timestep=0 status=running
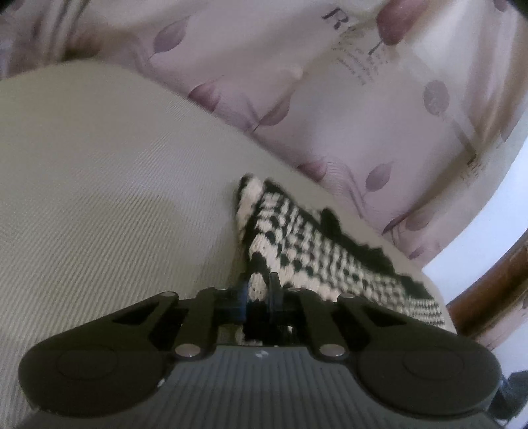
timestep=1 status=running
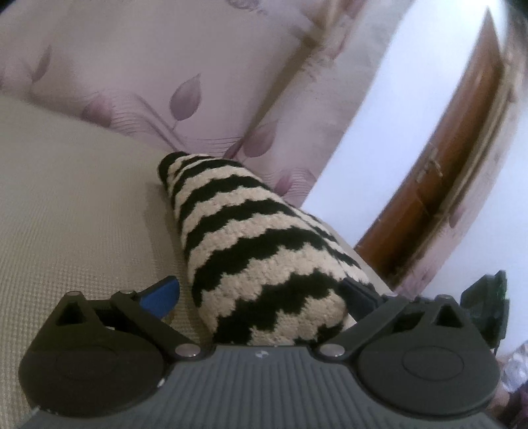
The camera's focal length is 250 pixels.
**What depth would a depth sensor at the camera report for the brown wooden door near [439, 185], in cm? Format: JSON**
{"value_cm": 89.6}

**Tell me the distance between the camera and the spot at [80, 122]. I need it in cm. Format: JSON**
{"value_cm": 27.3}

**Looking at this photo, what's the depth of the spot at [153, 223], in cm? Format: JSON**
{"value_cm": 21.1}

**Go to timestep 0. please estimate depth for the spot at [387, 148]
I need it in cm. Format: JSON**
{"value_cm": 43.3}

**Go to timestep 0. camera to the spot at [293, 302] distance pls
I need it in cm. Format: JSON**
{"value_cm": 9.8}

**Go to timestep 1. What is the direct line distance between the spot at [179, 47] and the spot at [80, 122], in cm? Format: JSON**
{"value_cm": 19.2}

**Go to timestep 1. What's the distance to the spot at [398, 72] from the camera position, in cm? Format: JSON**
{"value_cm": 50.2}

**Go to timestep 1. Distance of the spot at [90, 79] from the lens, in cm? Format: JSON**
{"value_cm": 24.2}

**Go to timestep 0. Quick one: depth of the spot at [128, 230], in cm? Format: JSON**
{"value_cm": 15.7}

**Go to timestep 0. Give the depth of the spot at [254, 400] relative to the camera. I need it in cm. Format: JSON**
{"value_cm": 4.2}

